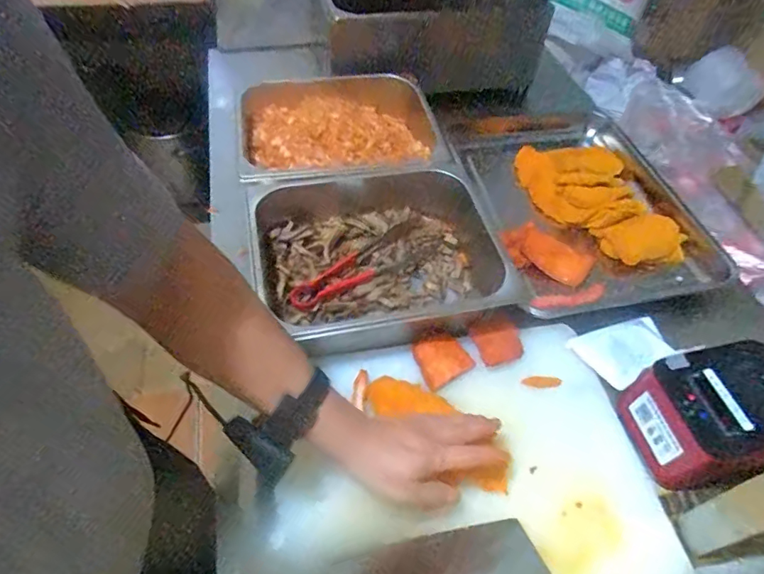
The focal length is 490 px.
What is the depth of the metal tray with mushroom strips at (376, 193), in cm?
69.2
